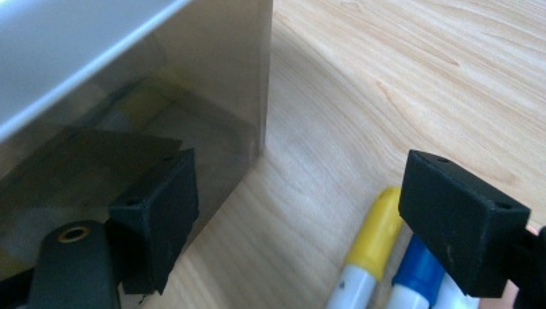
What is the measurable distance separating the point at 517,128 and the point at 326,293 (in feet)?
0.508

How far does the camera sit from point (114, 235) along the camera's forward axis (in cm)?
6.5

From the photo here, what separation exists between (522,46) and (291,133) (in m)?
0.191

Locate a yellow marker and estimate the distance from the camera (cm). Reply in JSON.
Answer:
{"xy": [365, 261], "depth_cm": 12.6}

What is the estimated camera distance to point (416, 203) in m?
0.092

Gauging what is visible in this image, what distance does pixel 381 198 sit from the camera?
143 millimetres

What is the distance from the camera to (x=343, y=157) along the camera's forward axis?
0.568ft

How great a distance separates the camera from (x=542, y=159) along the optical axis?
0.546 ft

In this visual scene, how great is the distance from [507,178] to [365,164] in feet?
0.252

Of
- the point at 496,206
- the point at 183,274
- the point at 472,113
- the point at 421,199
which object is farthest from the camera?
the point at 472,113

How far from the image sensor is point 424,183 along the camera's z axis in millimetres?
88

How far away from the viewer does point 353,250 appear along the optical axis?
0.432ft

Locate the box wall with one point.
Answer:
(187, 74)

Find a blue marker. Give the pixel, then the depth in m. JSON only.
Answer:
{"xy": [414, 276], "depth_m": 0.122}

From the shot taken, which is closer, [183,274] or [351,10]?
[183,274]

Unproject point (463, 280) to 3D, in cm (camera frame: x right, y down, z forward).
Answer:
(4.7, 3.1, 7.2)

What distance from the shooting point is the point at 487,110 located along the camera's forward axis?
0.614ft

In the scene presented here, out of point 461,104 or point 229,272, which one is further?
point 461,104

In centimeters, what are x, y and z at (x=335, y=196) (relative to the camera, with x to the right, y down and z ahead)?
(3.4, 2.3, 16.0)

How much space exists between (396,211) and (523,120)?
0.118 m
